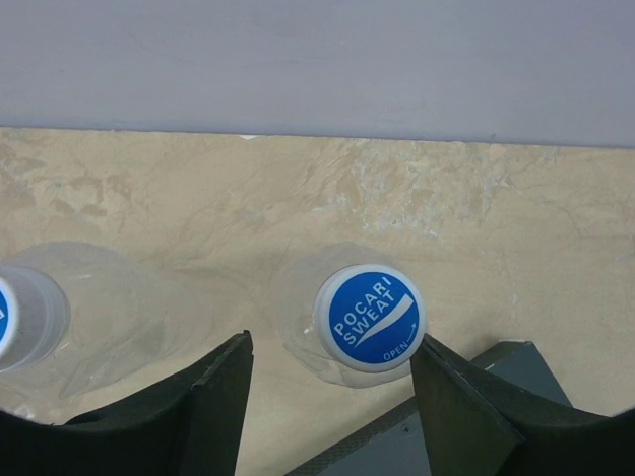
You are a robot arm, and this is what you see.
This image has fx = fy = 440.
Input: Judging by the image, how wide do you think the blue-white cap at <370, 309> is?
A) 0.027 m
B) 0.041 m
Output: A) 0.027 m
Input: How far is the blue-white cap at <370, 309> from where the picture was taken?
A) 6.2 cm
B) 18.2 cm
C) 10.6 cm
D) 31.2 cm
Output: C) 10.6 cm
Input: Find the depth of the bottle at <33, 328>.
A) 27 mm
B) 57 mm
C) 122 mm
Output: C) 122 mm
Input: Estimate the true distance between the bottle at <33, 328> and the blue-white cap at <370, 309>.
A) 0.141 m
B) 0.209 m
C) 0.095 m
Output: C) 0.095 m
